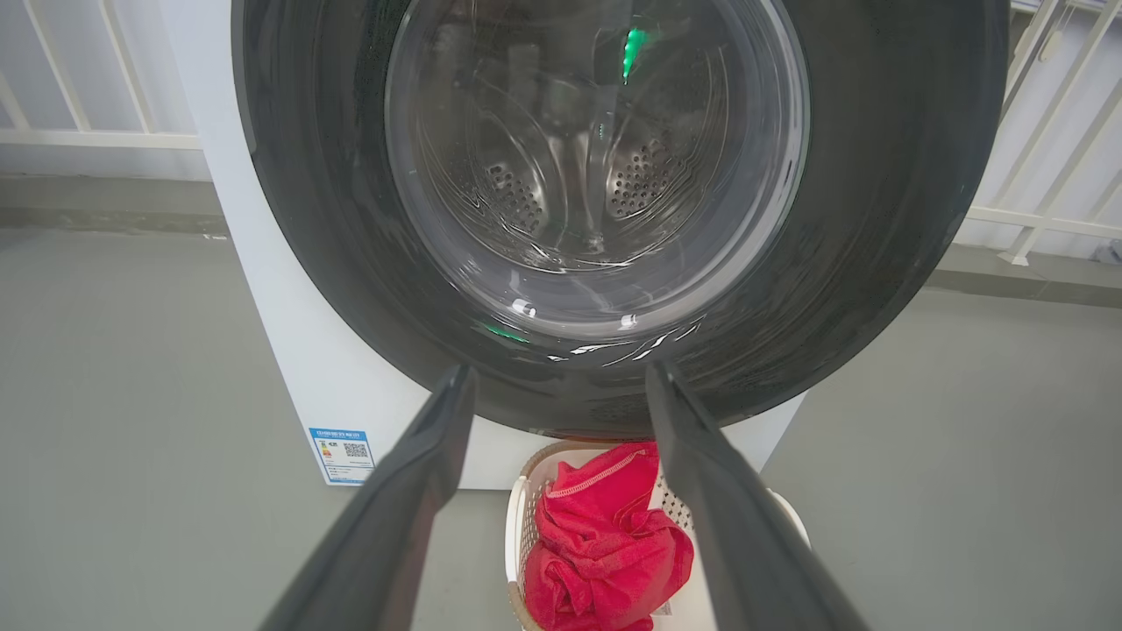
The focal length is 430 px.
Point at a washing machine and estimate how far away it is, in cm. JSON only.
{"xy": [558, 191], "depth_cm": 41.0}
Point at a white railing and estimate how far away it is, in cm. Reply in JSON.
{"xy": [165, 141], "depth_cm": 97.3}
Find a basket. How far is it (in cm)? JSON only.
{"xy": [687, 610], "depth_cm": 48.6}
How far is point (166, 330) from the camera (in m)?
0.823
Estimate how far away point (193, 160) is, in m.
1.072
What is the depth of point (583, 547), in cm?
42.5
